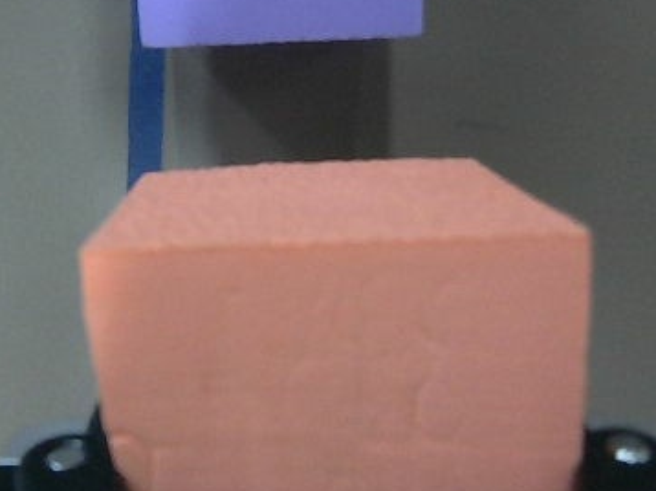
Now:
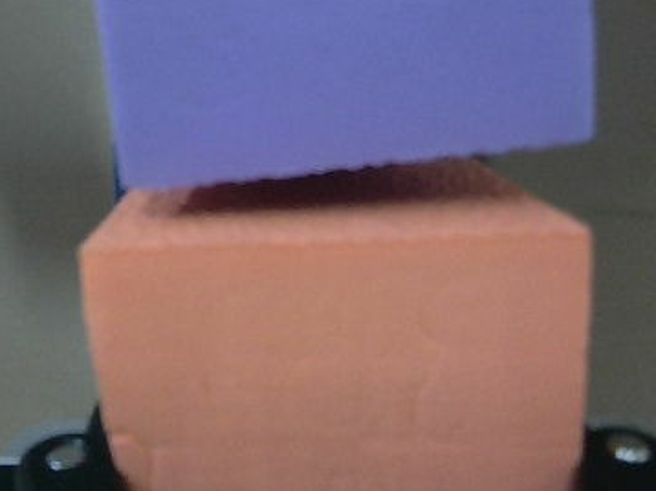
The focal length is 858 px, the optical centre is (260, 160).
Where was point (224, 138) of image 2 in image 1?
[206, 16]
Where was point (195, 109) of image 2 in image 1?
out of view
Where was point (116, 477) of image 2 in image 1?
on the gripper
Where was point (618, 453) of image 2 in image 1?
on the gripper
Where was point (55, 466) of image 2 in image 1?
on the gripper
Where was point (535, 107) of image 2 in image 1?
[390, 10]
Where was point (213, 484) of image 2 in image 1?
moved
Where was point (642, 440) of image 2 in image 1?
on the gripper
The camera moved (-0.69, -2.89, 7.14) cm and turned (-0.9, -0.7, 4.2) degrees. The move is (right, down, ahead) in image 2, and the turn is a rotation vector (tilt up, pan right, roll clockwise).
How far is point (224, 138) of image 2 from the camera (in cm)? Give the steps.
Same point in image 1: (206, 16)
Lens distortion: small
With the camera's turn undone = (206, 16) rotated by (0.9, 0.7, -4.2) degrees = (205, 6)
Disparity in y = 6 - 138 = -132 px
Pixels from centre = 6 - 160 = -154 px
Depth = (focal length * move down - pixels from centre * move ahead) / disparity = (858 * (-2.89) - (-154) * 7.14) / (-132) = (-2479.62 - (-1099.56)) / (-132) = -1380.06 / (-132) = 10.5 cm
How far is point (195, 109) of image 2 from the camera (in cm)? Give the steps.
Same point in image 1: out of view, so can't triangulate
Estimated depth: about 10.3 cm
